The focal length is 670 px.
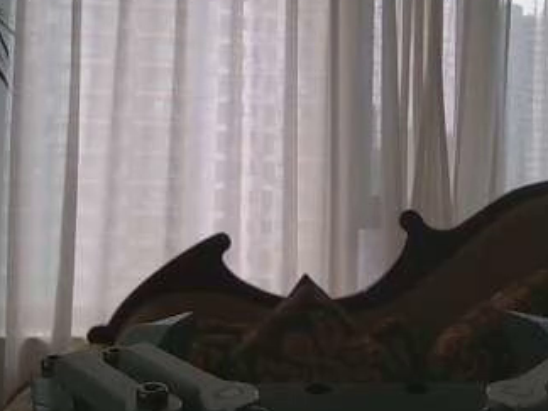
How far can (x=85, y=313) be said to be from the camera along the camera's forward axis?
7.925ft

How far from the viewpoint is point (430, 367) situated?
1.67 metres

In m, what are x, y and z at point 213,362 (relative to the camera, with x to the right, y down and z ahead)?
(-0.135, 0.356, 1.545)

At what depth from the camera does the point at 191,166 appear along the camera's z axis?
2.45 m

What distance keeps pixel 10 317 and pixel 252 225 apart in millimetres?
897

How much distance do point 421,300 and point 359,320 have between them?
0.20 meters

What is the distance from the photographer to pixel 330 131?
248.8 cm

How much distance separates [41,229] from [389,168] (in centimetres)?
128.6

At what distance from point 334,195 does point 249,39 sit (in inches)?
26.01

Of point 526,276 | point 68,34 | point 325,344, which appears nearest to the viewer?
point 325,344

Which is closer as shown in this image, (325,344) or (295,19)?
(325,344)

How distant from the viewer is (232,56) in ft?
8.04

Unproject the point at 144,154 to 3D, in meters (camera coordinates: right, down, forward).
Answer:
(-0.466, -0.188, 2.429)

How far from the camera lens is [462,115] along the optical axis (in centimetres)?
254.1

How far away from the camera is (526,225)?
6.271ft

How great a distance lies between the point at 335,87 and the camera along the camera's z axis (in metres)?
2.49

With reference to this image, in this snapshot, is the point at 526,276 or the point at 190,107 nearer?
the point at 526,276

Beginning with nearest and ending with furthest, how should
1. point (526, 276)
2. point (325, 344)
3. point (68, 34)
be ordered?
point (325, 344), point (526, 276), point (68, 34)

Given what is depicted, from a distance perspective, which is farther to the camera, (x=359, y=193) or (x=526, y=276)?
(x=359, y=193)

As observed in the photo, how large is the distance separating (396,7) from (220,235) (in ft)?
4.00

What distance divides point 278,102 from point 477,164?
817 mm

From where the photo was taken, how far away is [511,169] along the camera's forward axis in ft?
8.44

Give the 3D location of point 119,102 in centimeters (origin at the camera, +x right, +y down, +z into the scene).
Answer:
(-55.7, -37.6, 241.7)
